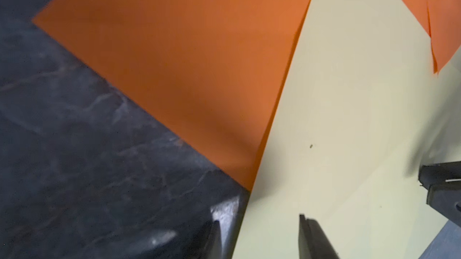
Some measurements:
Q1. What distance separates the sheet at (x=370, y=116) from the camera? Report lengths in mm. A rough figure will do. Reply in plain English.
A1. 146 mm.

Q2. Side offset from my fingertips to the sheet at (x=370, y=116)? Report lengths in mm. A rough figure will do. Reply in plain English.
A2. For the sheet at (x=370, y=116): 70 mm right.

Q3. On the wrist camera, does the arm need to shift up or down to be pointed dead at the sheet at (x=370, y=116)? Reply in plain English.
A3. The answer is up.

